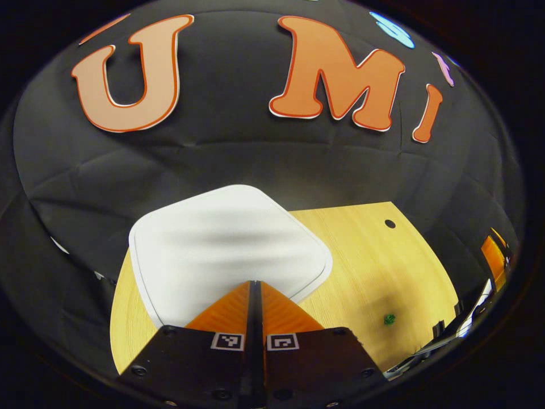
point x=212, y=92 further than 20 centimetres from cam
yes
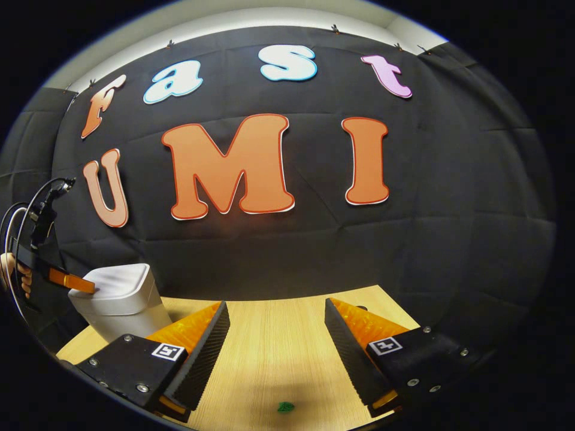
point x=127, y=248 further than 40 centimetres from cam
yes
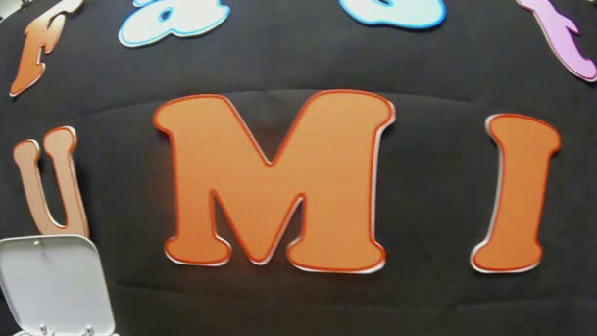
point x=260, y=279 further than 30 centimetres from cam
yes
